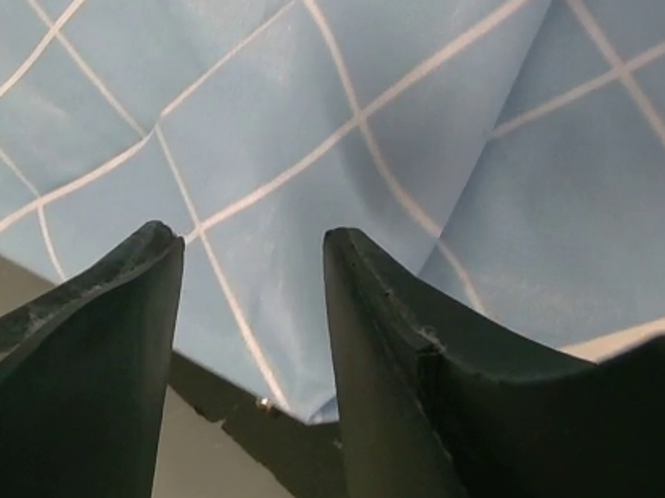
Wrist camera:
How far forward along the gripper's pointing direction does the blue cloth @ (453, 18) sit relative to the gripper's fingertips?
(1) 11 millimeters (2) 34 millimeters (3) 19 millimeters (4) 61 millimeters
4
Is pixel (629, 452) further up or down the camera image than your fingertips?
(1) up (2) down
2
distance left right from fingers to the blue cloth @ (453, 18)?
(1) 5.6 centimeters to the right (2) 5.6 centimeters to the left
1
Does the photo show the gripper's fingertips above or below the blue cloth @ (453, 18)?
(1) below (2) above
1
